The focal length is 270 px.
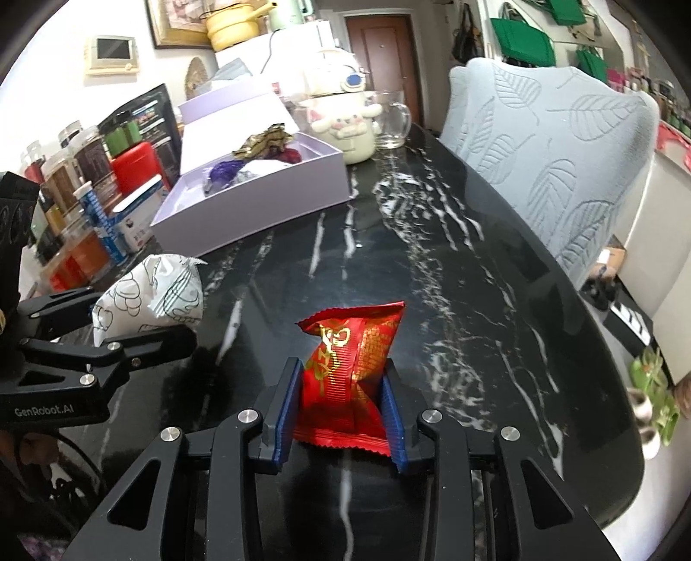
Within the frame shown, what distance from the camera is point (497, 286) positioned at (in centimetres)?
16.7

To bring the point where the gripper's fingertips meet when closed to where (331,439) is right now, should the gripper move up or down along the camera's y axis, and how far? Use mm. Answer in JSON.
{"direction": "down", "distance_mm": 26}

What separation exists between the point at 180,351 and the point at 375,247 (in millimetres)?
165

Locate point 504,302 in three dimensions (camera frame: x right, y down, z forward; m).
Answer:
(0.111, 0.006, 0.156)

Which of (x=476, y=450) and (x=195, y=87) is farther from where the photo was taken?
(x=195, y=87)

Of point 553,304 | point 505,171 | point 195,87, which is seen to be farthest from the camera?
point 195,87

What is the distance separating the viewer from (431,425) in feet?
0.236

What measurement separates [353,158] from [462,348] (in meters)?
0.326

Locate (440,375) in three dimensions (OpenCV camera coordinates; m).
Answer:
(0.054, 0.043, 0.131)

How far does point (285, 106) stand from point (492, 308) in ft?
1.983

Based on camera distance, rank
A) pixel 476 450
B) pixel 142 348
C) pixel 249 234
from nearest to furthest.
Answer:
pixel 476 450 < pixel 142 348 < pixel 249 234

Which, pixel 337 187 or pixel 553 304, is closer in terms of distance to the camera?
pixel 553 304

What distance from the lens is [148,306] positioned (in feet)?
0.355

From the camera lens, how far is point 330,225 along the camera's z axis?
0.838 feet

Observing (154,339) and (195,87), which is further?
(195,87)

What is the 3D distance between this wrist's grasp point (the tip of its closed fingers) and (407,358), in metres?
0.039

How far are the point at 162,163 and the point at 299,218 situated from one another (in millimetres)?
418

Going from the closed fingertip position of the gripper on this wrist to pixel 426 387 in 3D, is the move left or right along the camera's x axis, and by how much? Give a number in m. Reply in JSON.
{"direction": "right", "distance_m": 0.044}

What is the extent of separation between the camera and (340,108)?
0.985ft

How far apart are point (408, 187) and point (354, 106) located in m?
0.147

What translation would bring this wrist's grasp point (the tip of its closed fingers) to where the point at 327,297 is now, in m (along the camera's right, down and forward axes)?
(-0.010, -0.034, 0.057)

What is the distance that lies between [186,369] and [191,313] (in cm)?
6.7

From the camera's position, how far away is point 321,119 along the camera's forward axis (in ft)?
1.023

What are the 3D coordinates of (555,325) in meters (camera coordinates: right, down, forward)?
(0.144, 0.021, 0.134)

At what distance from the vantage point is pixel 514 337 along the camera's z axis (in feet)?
0.447

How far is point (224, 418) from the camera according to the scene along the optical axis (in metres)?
0.132

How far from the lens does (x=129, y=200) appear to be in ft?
0.965
